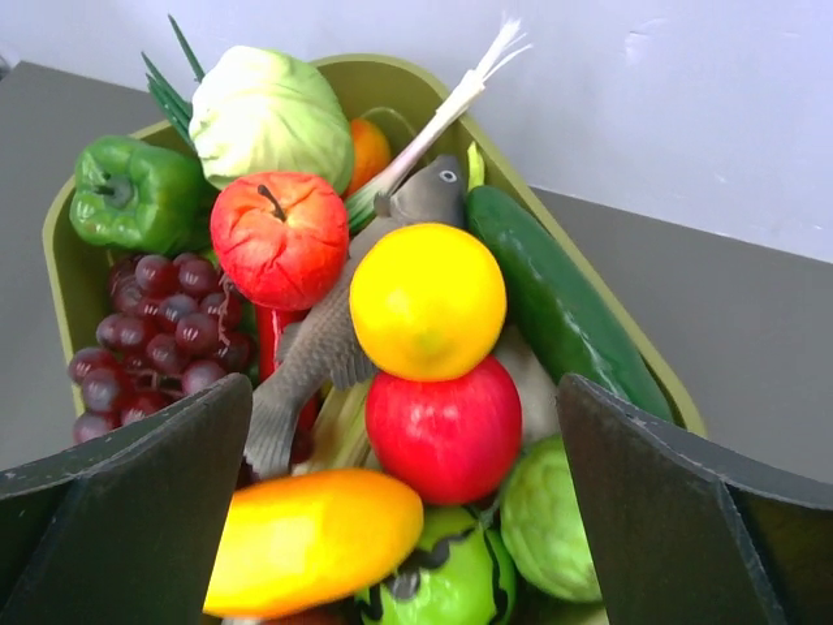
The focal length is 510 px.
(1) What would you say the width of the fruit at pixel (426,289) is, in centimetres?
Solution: I'd estimate 6.7 centimetres.
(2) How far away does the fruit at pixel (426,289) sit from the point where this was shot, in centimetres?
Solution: The fruit at pixel (426,289) sits about 20.8 centimetres away.
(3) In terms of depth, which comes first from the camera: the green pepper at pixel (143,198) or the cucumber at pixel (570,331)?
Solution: Looks like the cucumber.
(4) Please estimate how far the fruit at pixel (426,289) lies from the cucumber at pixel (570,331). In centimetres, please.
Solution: Looks like 8.2 centimetres.
